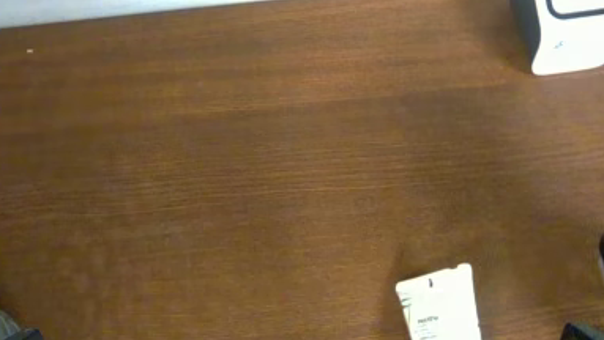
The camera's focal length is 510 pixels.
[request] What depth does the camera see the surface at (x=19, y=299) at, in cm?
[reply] 48.4 cm
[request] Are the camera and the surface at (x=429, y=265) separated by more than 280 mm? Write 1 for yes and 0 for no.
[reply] 1
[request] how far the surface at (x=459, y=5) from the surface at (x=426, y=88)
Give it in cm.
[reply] 12.5 cm
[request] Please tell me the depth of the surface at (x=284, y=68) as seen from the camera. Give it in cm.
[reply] 57.7 cm
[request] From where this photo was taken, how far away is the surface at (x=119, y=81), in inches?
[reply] 22.9 in
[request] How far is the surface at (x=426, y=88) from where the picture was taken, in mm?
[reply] 555 mm
